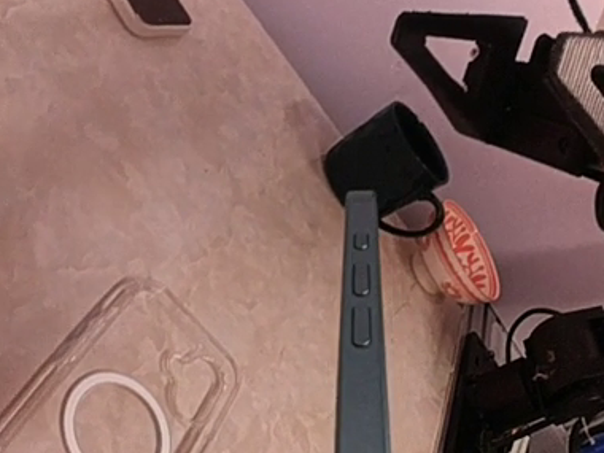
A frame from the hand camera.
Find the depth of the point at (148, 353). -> 0.266 m.
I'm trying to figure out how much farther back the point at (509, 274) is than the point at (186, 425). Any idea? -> 0.416 m.
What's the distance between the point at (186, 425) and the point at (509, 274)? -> 0.526 m.
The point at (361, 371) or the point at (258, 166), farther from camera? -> The point at (258, 166).
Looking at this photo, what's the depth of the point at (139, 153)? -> 0.333 m.
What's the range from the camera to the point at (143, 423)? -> 0.242 m.
